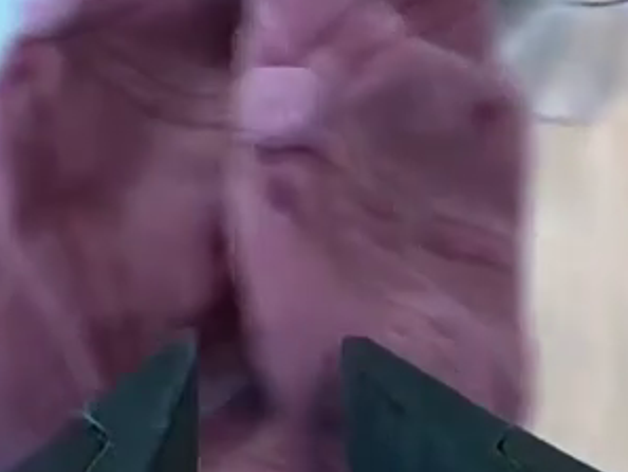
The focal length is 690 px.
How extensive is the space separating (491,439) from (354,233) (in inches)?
3.39

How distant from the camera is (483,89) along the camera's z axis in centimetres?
17.0

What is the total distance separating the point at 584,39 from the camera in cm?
38.2

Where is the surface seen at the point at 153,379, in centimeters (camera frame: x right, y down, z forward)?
(-2.0, 1.8, 8.4)

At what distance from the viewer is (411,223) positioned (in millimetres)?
164

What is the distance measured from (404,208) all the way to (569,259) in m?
0.197

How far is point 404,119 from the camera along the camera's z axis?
0.162 meters

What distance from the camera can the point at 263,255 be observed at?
143 millimetres

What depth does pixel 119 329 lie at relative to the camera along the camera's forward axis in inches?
5.99

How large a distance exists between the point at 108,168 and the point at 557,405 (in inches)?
9.07

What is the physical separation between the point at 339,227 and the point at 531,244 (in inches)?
8.07

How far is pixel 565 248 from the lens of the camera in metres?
0.337

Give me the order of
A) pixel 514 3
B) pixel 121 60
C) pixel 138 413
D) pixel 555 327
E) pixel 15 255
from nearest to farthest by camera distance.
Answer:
pixel 138 413, pixel 15 255, pixel 121 60, pixel 555 327, pixel 514 3

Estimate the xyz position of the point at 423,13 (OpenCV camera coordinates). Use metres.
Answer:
(0.026, -0.055, 0.176)

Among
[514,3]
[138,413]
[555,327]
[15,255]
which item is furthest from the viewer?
[514,3]

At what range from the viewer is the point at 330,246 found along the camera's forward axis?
15.2 centimetres

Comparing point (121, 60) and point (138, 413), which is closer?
point (138, 413)

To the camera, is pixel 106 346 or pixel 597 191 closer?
pixel 106 346

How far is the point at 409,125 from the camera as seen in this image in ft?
0.534

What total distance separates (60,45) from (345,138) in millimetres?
74

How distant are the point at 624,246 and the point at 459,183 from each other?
0.203m

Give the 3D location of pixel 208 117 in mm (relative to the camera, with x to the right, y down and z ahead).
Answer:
(-27, -30, 174)

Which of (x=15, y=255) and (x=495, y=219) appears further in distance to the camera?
(x=495, y=219)
